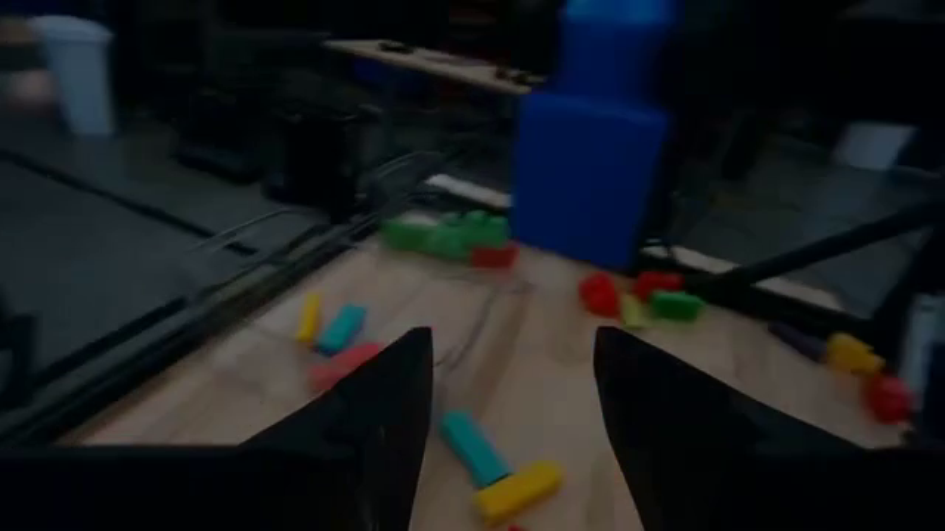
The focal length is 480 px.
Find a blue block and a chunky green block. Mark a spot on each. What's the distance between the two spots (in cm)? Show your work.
Blue block: at (461, 432), depth ≈ 41.1 cm
Chunky green block: at (674, 304), depth ≈ 65.0 cm
Gap in the image plane ≈ 29.7 cm
Depth gap = 65.0 - 41.1 = 23.9 cm
Straight-line distance = √(gap in the image plane² + depth gap²) = √(29.7² + 23.9²) = 38.1 cm
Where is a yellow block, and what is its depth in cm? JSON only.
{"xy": [529, 486], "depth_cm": 37.5}
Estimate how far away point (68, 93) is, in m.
2.785
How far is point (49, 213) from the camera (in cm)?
210.7
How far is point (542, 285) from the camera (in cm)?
67.9
